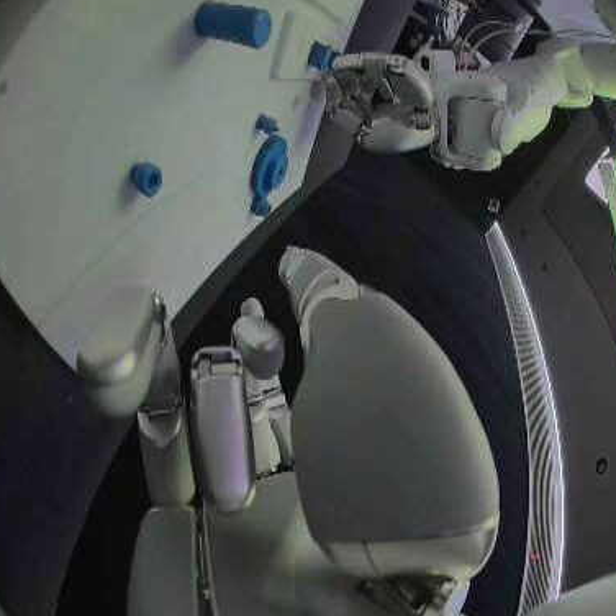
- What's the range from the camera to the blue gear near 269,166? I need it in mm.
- 231mm
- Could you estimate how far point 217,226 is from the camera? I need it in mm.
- 212mm
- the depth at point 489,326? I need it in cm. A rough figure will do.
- 123cm
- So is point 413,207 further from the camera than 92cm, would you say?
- Yes
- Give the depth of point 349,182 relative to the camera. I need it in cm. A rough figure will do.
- 124cm
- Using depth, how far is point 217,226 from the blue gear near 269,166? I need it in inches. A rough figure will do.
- 3in
